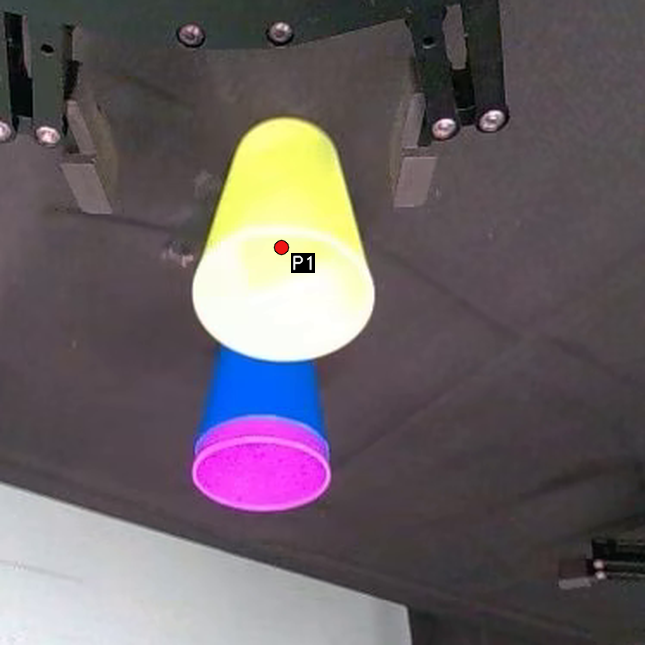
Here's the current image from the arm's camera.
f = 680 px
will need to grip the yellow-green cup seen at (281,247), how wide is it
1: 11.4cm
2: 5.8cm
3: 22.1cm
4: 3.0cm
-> 2
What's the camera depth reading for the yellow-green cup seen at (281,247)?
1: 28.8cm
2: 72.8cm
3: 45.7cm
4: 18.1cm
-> 1
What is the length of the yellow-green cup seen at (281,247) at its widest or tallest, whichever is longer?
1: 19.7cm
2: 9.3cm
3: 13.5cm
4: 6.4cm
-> 2
